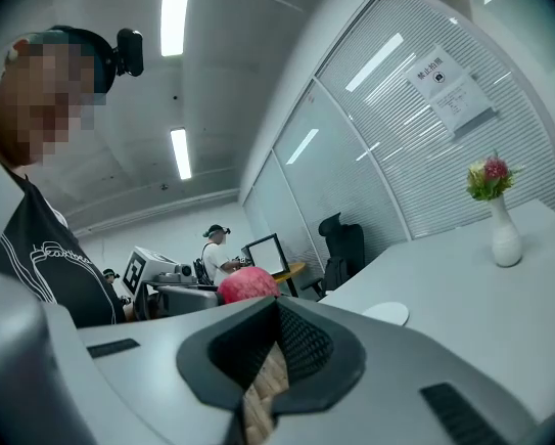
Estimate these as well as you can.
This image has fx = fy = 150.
<question>How far is the spot at pixel <163, 176> from the spot at pixel <334, 185>? Use m.</question>
<answer>4.18</answer>
<question>From the camera's point of view, which is nearer: the spot at pixel <283, 210> or the spot at pixel <334, 185>?</question>
<answer>spot at pixel <334, 185></answer>
<question>So how far away from us is the spot at pixel <163, 176> in this picture? Use m.</question>
<answer>3.45</answer>
<question>Which is the closer of the two, the spot at pixel <245, 149> or the spot at pixel <303, 185>?</question>
<answer>spot at pixel <303, 185></answer>
<question>Estimate the distance from the camera to the spot at pixel <185, 252>. Use m.</question>
<answer>3.47</answer>
